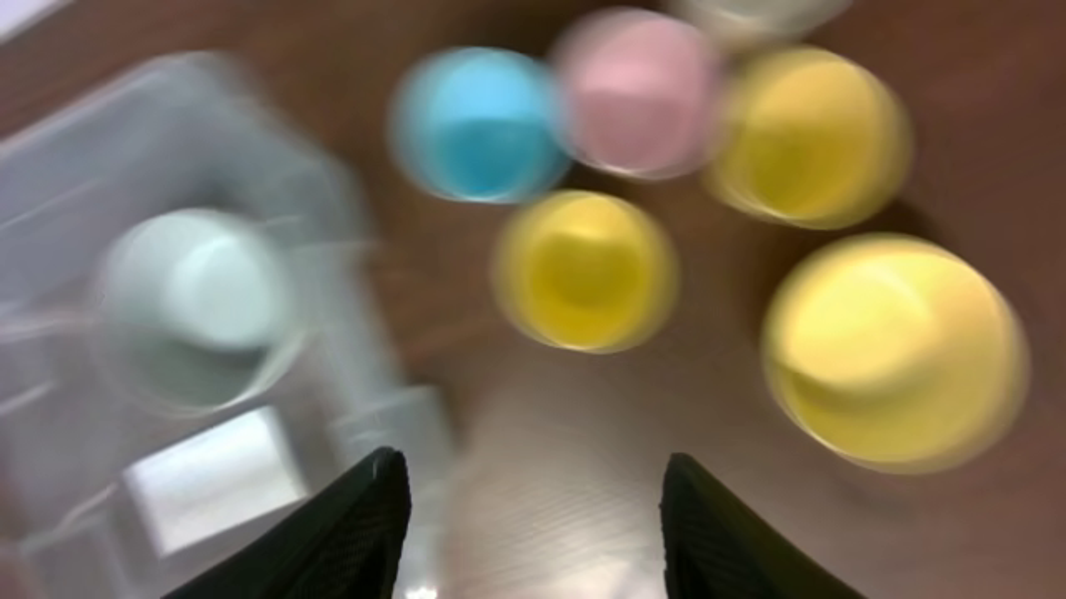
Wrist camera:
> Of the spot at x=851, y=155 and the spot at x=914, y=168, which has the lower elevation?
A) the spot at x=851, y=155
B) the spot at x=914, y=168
B
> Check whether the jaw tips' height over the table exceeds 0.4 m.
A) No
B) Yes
A
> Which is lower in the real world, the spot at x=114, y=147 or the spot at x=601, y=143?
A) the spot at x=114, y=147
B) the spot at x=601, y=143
A
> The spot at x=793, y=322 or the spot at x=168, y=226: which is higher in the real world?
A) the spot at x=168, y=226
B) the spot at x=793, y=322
A
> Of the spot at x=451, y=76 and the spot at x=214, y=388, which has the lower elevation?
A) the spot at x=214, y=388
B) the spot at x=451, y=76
A
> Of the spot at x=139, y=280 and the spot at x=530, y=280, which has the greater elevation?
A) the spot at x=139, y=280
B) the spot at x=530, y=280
B
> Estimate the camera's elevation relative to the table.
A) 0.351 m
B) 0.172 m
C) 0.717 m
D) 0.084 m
A
